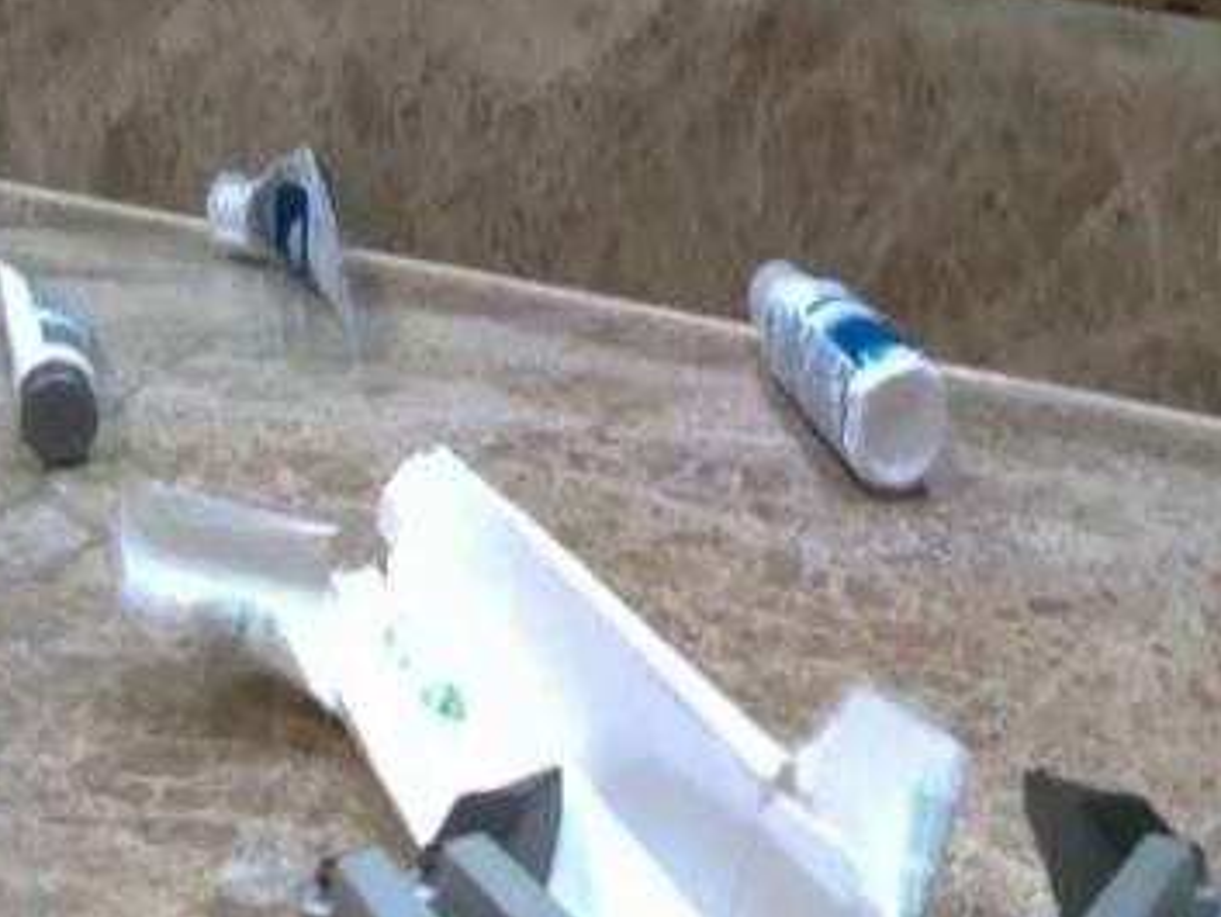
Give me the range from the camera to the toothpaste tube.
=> around 34.5 cm
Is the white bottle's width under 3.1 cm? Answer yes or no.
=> no
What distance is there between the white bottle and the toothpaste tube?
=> around 25.3 cm
